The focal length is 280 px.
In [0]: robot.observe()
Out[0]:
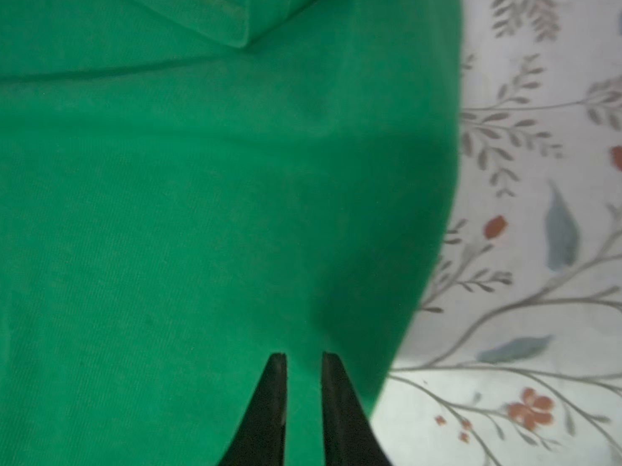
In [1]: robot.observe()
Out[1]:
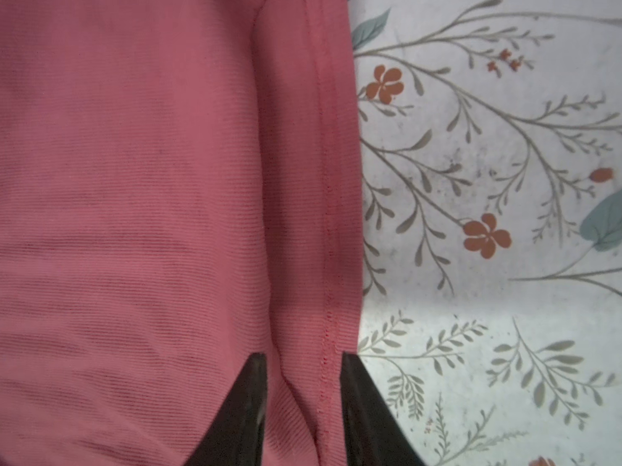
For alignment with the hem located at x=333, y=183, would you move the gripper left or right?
Right.
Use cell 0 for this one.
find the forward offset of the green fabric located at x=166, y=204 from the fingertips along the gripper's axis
1.9 in.
